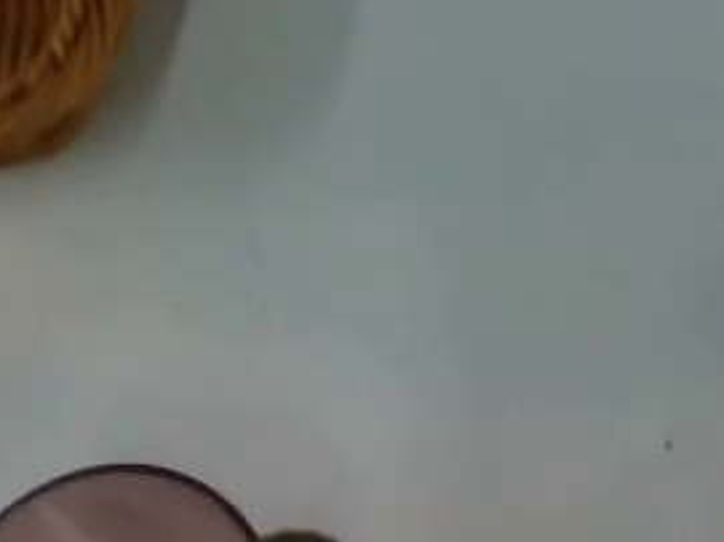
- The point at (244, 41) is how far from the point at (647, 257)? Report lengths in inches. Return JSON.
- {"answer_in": 5.4}
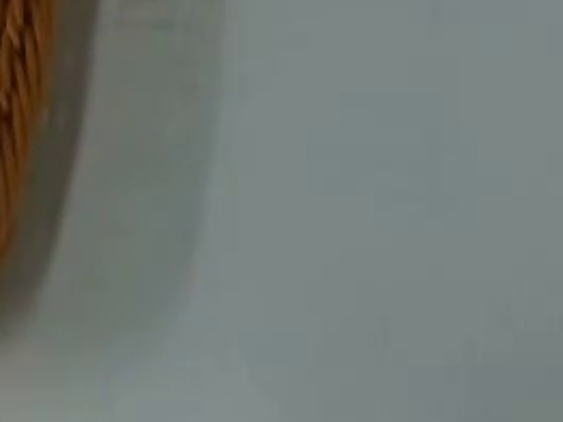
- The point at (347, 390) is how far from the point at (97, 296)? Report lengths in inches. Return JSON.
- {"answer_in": 3.8}
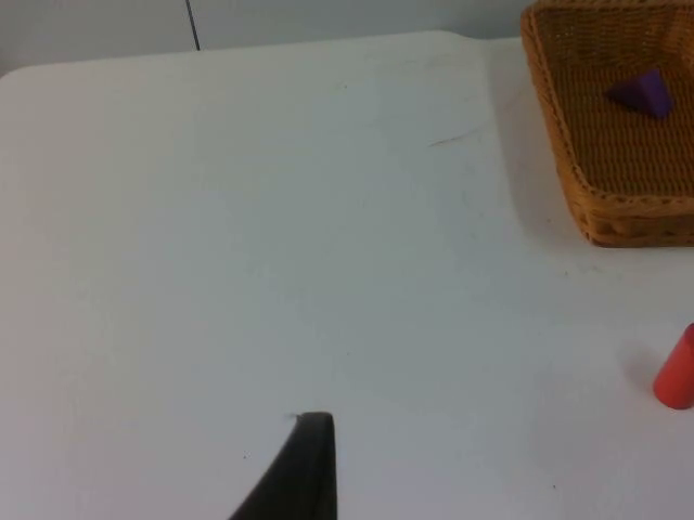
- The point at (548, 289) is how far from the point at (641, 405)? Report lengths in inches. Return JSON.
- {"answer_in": 4.3}
